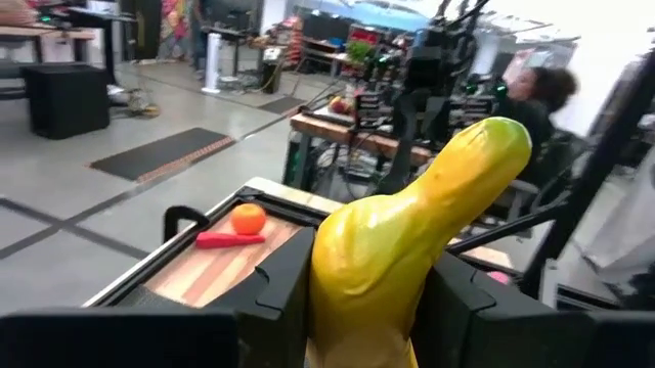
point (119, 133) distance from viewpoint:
313 cm
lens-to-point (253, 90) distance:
559 cm
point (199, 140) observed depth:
335 cm
